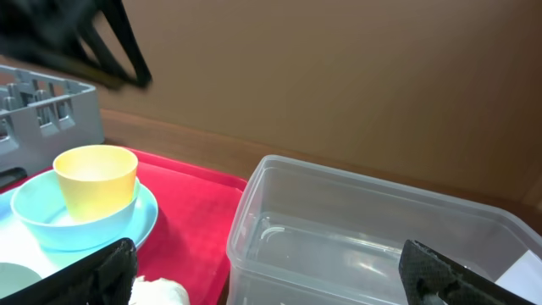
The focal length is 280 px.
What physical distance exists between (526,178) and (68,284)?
0.74 metres

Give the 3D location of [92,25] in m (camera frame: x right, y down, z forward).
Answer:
(-0.114, -0.082, 0.177)

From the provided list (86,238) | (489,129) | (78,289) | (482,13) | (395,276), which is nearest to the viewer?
(78,289)

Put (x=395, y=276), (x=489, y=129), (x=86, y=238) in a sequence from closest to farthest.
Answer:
(x=86, y=238)
(x=395, y=276)
(x=489, y=129)

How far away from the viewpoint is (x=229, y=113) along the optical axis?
0.62 metres

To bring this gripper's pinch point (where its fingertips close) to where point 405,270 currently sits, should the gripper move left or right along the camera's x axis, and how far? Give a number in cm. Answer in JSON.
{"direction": "right", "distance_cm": 4.6}

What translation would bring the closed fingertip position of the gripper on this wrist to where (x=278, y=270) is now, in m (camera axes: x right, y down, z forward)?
(0.008, 0.058, 0.119)

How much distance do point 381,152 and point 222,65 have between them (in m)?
0.38

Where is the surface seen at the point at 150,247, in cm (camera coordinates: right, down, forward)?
(-13.6, 11.1, 31.4)

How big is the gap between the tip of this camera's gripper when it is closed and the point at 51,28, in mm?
171

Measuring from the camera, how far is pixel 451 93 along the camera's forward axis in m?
0.51

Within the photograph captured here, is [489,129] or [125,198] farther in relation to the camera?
[489,129]

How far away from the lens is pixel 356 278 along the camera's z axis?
325mm

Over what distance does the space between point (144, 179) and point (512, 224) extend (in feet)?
1.64

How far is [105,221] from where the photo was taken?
277 millimetres

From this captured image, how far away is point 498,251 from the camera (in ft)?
1.09

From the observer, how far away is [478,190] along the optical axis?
574mm

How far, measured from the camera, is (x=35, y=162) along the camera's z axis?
1.282 ft

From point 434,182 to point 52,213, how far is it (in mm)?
662

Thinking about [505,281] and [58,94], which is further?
[58,94]

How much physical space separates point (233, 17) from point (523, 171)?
0.65 m

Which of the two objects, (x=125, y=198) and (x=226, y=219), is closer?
(x=125, y=198)

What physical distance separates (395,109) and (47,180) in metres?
0.57

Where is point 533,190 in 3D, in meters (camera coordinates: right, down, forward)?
(0.536, 0.078, 0.552)

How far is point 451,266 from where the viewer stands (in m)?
0.07

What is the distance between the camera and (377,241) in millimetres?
388

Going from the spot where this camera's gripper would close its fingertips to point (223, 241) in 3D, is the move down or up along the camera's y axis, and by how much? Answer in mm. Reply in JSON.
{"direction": "down", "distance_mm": 77}
